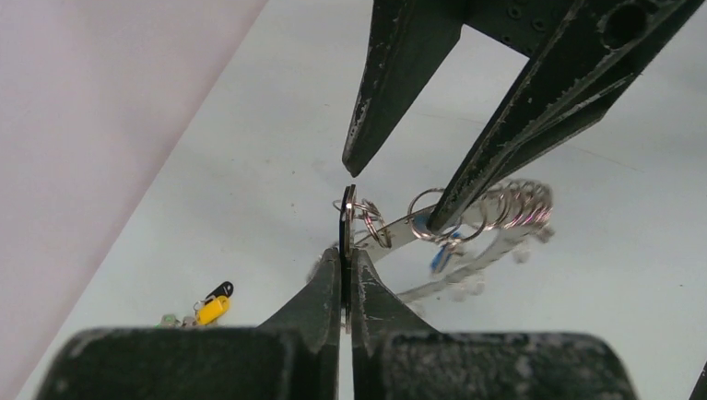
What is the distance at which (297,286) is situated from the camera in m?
0.47

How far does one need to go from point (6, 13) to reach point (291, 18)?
1.180 ft

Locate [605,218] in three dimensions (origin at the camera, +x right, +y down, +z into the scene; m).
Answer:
(0.234, 0.018, 0.366)

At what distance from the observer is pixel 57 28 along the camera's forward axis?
48.2cm

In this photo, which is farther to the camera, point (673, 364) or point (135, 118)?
point (135, 118)

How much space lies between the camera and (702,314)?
316 millimetres

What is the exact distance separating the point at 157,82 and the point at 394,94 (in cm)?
57.1

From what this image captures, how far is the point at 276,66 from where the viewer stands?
0.62m

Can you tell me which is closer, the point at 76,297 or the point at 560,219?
the point at 560,219

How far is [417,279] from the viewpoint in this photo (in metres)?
0.42

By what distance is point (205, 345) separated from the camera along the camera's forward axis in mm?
34

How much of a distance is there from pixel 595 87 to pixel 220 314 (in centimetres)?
48.6

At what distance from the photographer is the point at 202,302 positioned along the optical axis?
52.1 centimetres

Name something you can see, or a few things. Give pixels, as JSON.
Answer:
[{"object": "blue key", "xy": [440, 255]}, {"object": "keyring", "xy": [504, 212]}, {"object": "thin black key", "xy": [347, 212]}]

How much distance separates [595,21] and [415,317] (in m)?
0.08

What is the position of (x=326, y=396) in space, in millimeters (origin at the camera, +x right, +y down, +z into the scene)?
(-4, 28, 55)

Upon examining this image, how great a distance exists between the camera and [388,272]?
0.43m

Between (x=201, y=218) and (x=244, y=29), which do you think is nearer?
(x=201, y=218)
